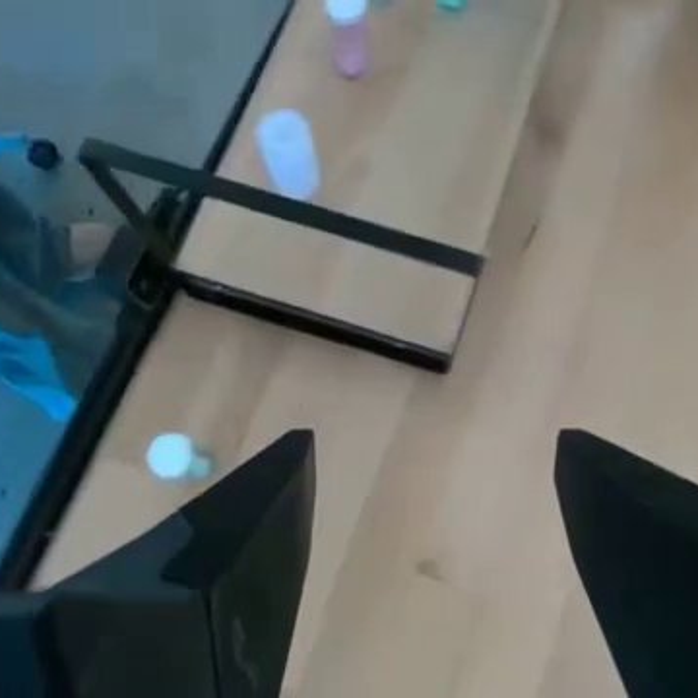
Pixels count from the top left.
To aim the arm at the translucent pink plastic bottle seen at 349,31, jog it 3 cm to the left and 11 cm up.
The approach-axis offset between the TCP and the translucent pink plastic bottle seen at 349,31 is 38 cm.
